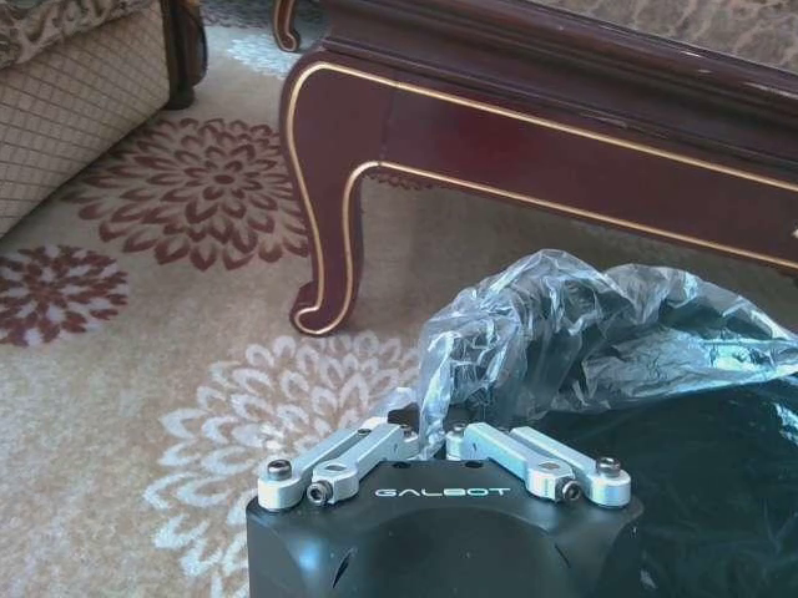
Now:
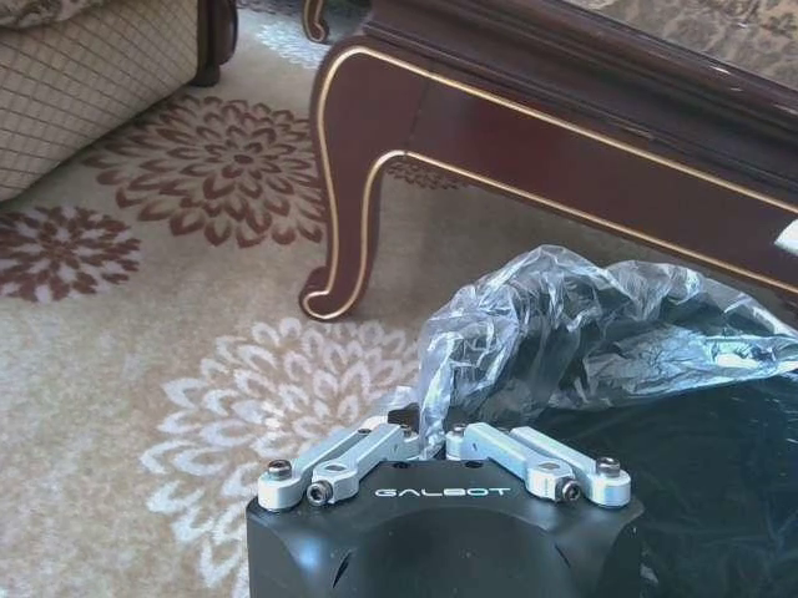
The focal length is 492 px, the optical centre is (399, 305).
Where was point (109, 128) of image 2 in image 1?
[85, 163]
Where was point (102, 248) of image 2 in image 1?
[89, 285]
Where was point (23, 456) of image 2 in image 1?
[25, 505]
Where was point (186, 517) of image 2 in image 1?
[193, 551]
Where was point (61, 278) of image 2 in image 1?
[50, 319]
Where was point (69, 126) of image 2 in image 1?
[43, 165]
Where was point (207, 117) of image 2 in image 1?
[184, 140]
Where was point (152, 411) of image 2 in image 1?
[152, 446]
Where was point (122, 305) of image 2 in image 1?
[114, 341]
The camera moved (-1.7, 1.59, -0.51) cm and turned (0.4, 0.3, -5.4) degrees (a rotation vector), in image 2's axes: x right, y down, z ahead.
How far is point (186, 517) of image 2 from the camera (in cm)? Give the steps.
In image 1: (193, 551)
Lens distortion: small
Without the rotation = (193, 551) rotated by (-0.4, -0.3, 5.4) degrees = (167, 535)
Shift in x = 167 - 186 = -19 px
Pixels from centre = 167 - 399 = -232 px
Depth = (focal length × move right - pixels from centre × move ahead) / shift = (492 × (-1.7) - (-232) × (-0.51)) / (-19) = (-836.4 - 118.32) / (-19) = -954.72 / (-19) = 50.2 cm
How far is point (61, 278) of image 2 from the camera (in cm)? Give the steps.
In image 1: (50, 319)
Lens distortion: small
Without the rotation = (50, 319) rotated by (-0.4, -0.3, 5.4) degrees = (46, 289)
Shift in x = 46 - 61 = -15 px
Pixels from centre = 46 - 399 = -353 px
Depth = (focal length × move right - pixels from centre × move ahead) / shift = (492 × (-1.7) - (-353) × (-0.51)) / (-15) = (-836.4 - 180.03) / (-15) = -1016.43 / (-15) = 67.8 cm
